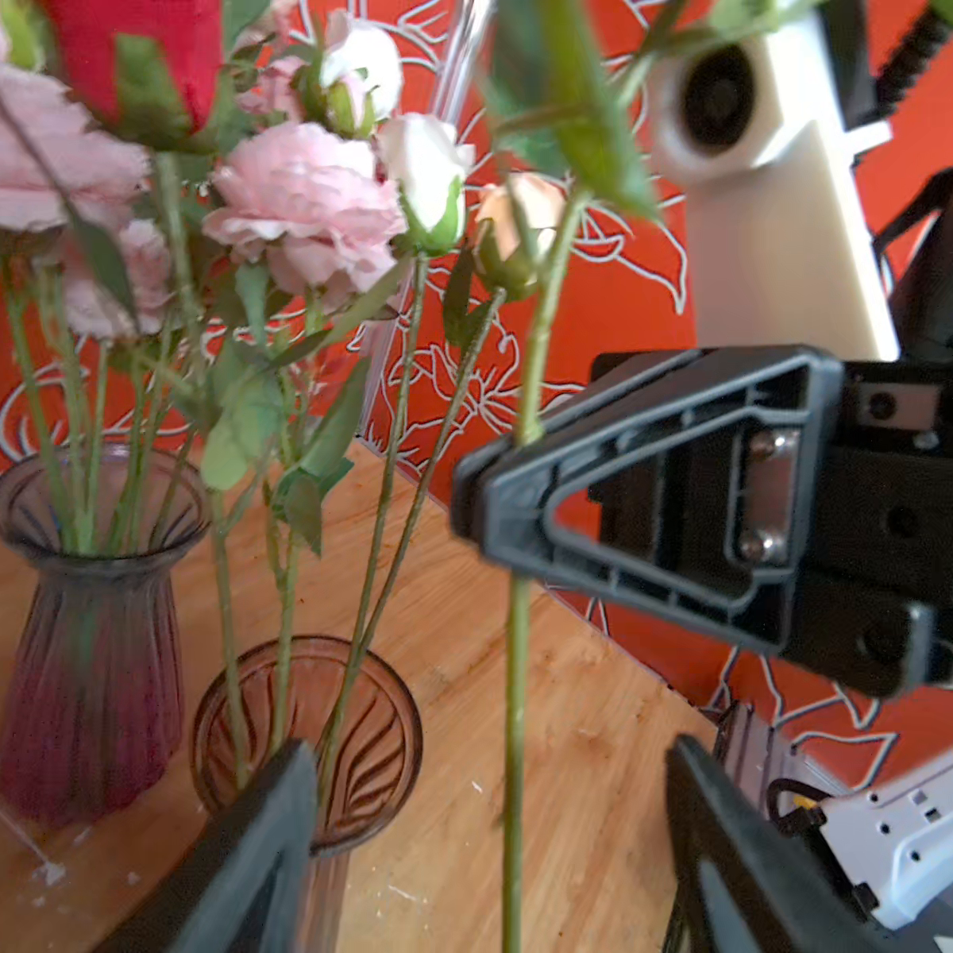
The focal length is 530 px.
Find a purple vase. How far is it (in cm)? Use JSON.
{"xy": [90, 644], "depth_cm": 29.9}
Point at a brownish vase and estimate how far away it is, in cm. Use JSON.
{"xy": [370, 743], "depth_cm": 26.3}
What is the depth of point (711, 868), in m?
0.070
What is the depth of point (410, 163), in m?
0.249
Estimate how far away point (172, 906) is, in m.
0.063
